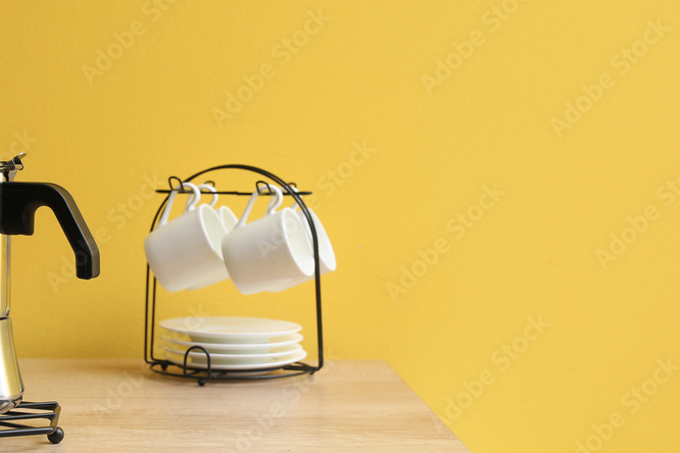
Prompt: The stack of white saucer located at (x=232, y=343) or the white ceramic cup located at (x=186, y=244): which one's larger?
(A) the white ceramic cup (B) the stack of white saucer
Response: (B)

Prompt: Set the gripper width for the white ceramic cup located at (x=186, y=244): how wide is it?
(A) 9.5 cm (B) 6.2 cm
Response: (B)

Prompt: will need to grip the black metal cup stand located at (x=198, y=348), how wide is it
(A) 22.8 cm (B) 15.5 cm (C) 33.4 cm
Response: (B)

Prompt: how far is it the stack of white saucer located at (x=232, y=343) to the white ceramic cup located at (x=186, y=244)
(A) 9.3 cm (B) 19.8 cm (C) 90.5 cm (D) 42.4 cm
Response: (A)

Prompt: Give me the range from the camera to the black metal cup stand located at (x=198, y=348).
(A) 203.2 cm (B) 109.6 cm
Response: (B)

